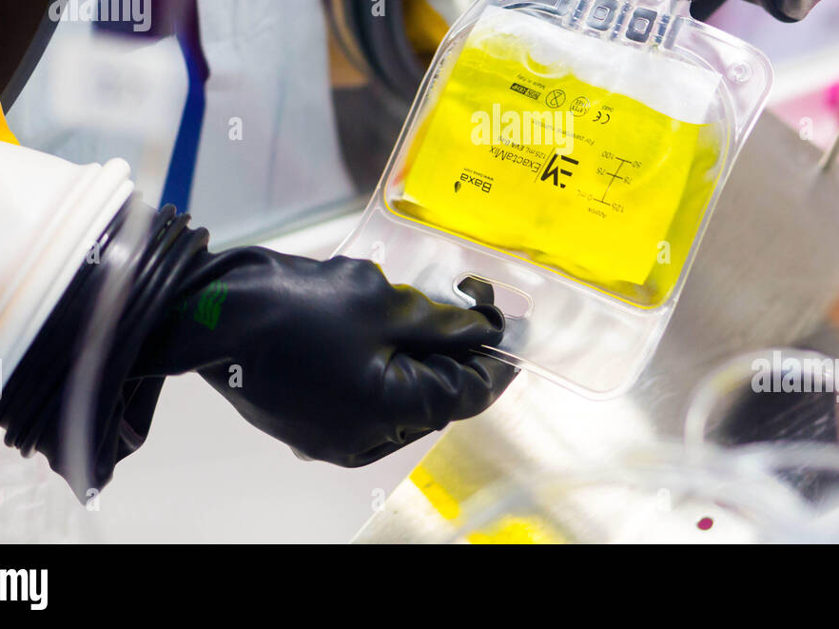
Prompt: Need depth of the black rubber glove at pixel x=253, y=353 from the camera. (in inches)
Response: 18.6

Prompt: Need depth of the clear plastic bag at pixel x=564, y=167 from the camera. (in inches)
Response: 20.2

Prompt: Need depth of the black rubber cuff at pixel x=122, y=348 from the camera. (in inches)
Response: 17.2

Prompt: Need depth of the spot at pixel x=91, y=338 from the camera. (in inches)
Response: 16.9

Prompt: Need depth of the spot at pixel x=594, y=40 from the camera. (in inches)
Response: 20.9

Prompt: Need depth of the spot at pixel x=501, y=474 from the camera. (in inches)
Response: 23.5

